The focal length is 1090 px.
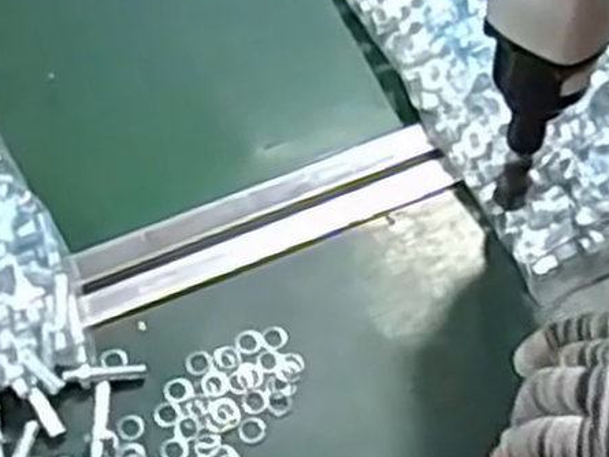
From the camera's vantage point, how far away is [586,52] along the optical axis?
422mm

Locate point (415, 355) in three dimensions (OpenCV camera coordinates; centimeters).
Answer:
(5.3, 6.0, 51.7)

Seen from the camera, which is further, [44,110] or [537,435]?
[44,110]

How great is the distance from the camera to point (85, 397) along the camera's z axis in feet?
1.657

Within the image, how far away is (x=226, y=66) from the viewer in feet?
2.017

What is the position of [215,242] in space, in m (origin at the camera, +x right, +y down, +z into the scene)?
(-0.045, 0.007, 0.548)

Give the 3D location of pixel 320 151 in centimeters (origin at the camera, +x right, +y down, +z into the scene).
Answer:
(0.9, -4.0, 57.1)

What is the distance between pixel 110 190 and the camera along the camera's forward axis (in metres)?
0.564

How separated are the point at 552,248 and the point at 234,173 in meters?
0.166

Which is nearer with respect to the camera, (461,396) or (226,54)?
(461,396)

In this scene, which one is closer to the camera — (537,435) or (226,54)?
(537,435)

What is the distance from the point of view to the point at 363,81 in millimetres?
602

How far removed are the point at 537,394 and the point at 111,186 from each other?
9.96 inches

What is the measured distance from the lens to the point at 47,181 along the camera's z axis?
0.568 m

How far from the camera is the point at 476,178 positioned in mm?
552

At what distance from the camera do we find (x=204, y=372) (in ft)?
1.689

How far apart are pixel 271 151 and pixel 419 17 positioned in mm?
110

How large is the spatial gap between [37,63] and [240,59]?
11.5cm

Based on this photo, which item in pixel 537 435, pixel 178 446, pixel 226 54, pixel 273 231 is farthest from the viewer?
pixel 226 54

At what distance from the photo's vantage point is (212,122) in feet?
1.938

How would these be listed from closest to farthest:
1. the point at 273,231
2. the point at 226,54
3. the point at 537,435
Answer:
the point at 537,435 → the point at 273,231 → the point at 226,54

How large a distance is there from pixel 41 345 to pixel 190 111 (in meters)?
0.160

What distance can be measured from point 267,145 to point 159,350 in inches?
4.94
